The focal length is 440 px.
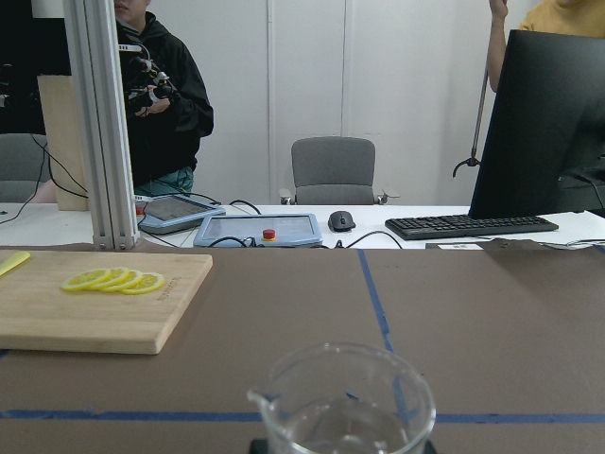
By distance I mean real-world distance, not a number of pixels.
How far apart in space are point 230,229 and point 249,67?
64.11 inches

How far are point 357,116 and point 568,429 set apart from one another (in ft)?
7.648

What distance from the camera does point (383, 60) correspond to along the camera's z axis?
2.451 meters

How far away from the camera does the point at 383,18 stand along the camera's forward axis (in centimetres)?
238.8

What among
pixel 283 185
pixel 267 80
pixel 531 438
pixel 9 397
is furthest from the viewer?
pixel 283 185

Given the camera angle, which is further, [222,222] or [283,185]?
[283,185]

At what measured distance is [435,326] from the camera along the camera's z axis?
497mm

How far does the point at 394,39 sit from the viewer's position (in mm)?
2421

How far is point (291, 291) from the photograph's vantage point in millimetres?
579

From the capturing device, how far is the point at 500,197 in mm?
785

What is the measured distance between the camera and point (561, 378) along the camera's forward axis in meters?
0.409

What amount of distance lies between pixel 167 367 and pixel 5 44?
1.224 meters

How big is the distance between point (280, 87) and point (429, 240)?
1657 millimetres

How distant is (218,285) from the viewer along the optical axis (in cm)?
59.9

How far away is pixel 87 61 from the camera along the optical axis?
625mm

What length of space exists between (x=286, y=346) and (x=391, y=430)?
0.849 feet

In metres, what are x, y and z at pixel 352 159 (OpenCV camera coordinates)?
(0.252, -0.344, 2.270)

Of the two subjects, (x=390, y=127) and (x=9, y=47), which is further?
(x=390, y=127)

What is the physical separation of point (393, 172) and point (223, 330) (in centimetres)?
228.8

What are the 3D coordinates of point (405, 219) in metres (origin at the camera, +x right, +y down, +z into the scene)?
(0.280, -0.015, 1.207)

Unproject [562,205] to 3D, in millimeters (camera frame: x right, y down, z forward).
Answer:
(502, -38, 845)

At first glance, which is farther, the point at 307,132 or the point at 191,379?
the point at 307,132

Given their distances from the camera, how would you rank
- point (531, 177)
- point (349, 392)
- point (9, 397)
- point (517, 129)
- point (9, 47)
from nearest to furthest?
1. point (349, 392)
2. point (9, 397)
3. point (517, 129)
4. point (531, 177)
5. point (9, 47)
